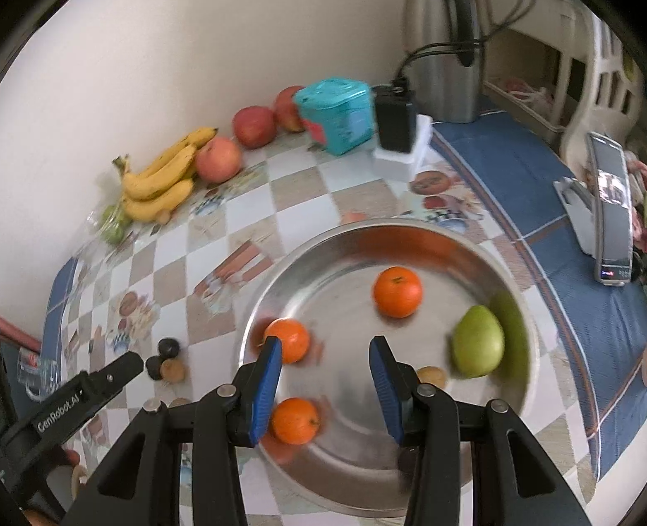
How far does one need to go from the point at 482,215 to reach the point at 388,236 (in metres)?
0.114

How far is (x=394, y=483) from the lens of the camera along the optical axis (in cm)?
12.8

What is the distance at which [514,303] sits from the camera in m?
0.149

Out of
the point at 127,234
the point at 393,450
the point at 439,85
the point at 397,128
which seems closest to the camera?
the point at 393,450

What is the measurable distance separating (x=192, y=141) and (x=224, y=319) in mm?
297

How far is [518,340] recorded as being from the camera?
14.1 cm

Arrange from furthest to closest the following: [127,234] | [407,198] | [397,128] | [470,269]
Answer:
1. [127,234]
2. [407,198]
3. [397,128]
4. [470,269]

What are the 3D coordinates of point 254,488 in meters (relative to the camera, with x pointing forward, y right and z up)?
(0.151, -0.062, -0.196)

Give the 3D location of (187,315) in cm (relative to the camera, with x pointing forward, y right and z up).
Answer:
(25.5, -15.6, -5.8)

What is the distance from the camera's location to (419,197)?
25.4 centimetres

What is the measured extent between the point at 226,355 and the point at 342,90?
1.046 ft

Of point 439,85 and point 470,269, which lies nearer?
point 470,269

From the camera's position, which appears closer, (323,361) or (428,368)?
(428,368)

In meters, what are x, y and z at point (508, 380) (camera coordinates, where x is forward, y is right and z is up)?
(0.138, 0.140, -0.085)

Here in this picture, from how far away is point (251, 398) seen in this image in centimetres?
7.0

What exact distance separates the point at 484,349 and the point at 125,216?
570 millimetres

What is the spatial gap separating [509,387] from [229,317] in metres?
0.259

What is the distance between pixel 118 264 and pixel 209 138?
273 millimetres

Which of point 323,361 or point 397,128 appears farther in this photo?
point 397,128

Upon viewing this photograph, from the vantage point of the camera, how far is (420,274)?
209 millimetres

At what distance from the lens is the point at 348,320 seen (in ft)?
0.689

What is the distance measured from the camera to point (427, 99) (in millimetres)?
307

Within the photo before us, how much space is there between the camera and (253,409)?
0.218ft
